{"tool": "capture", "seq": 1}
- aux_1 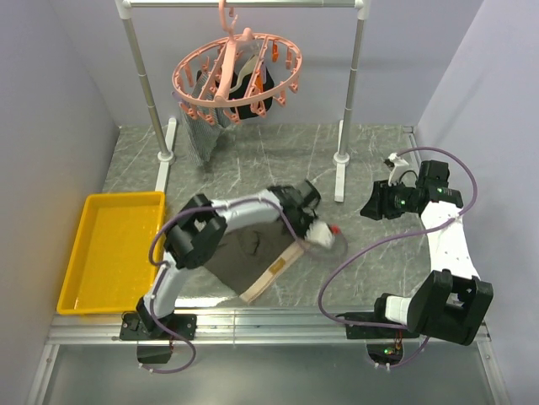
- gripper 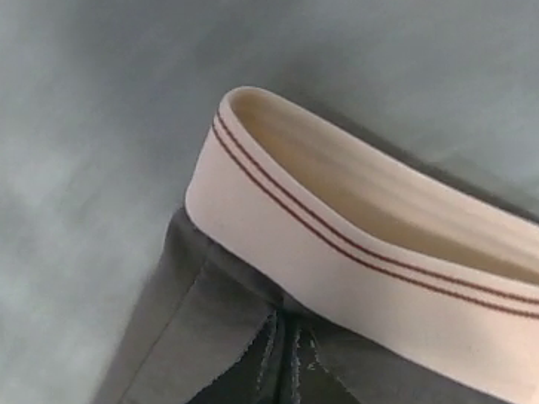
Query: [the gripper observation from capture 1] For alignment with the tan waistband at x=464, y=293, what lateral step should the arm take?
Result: Right: 1.5 inches.
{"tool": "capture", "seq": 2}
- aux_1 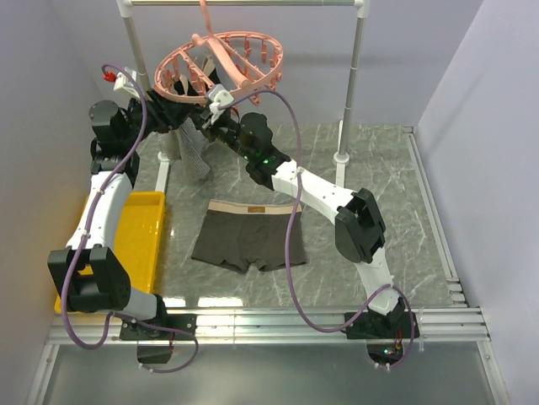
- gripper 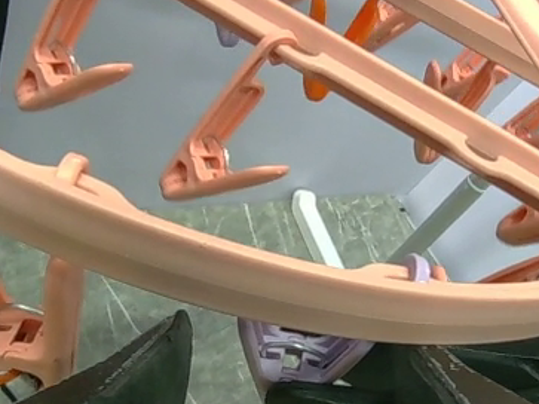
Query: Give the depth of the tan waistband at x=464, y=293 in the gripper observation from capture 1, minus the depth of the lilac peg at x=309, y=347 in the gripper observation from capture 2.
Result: -1.0 inches.
